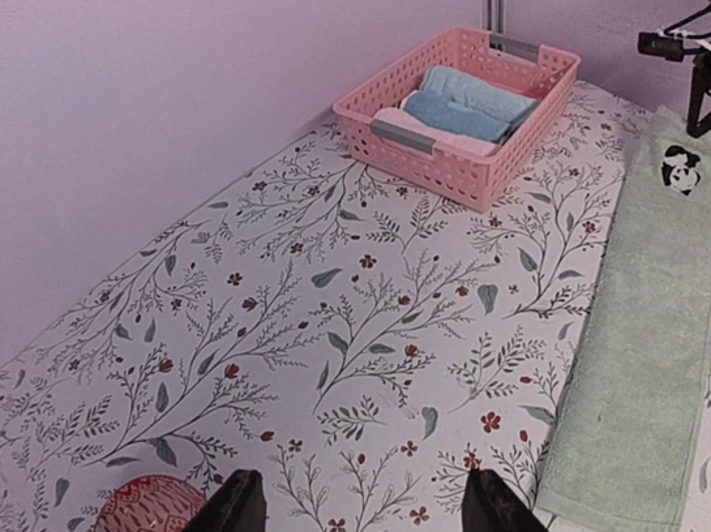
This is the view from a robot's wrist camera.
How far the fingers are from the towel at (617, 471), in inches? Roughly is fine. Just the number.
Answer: 12
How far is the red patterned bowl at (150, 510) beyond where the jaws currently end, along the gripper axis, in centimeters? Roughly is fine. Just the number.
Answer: 12
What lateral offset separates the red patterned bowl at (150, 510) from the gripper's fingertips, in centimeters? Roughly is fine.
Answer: left by 17
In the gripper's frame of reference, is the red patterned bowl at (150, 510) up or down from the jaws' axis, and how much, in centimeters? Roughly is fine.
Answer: down by 21
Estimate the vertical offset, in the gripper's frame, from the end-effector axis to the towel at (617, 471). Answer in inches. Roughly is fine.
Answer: down by 7
